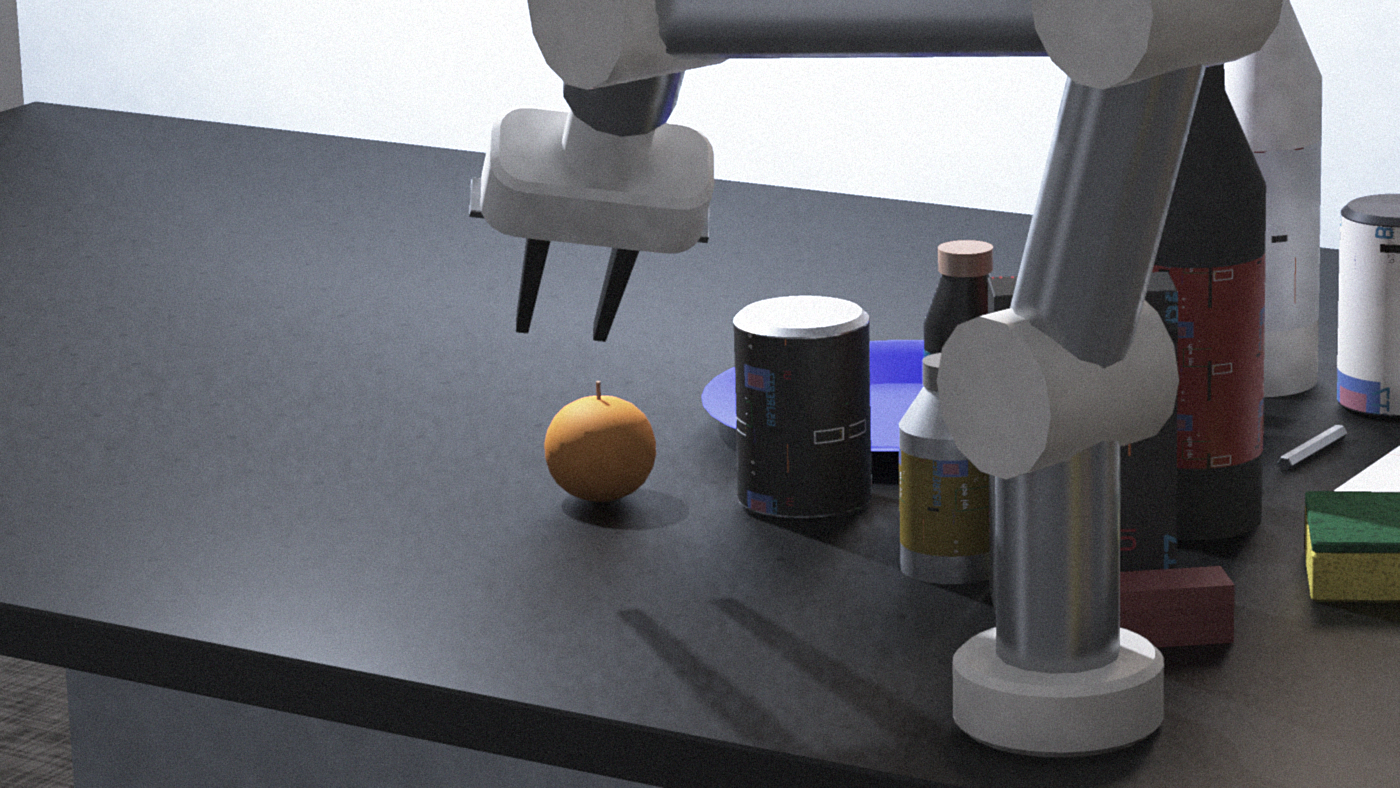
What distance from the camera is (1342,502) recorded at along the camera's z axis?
7.101 ft

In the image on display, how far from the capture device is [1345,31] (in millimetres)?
2754

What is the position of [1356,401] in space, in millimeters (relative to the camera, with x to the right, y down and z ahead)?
(383, 4, 2417)

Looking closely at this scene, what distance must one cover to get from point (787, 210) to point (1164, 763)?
108.9cm

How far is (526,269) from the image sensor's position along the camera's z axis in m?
2.154

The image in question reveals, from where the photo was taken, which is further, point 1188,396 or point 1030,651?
point 1188,396

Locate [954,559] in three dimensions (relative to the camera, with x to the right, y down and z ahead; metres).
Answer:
(0.132, 0.086, 2.151)

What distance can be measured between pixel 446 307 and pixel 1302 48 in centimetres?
60.9

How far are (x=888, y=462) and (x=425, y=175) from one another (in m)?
0.803

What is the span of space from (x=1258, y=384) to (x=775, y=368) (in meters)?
0.258

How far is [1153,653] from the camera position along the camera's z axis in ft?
6.381

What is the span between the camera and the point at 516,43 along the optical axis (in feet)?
10.176

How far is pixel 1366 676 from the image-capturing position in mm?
2008

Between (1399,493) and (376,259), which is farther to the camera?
(376,259)

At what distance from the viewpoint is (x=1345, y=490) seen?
7.370 ft

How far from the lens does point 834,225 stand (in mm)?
2896

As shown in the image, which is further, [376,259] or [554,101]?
[554,101]
